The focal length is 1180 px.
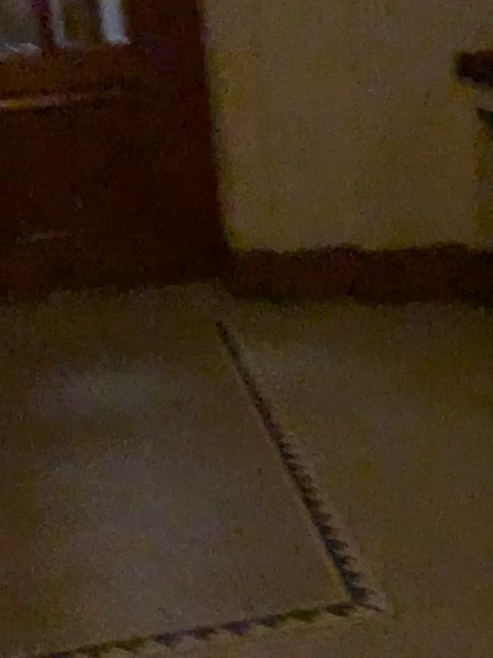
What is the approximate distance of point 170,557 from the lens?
3.00m

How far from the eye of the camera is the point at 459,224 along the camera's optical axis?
474cm

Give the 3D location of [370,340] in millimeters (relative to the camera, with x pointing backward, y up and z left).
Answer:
(-4463, -44, -468)

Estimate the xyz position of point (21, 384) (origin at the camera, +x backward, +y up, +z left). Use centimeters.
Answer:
(-433, -21, 83)

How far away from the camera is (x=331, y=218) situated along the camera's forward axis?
4928 millimetres

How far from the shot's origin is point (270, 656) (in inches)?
99.7

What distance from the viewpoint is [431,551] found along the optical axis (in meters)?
2.88

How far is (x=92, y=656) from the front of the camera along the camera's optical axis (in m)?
2.59

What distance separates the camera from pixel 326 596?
2.75 meters

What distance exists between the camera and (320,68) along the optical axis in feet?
15.7

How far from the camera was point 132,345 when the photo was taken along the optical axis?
4651 mm
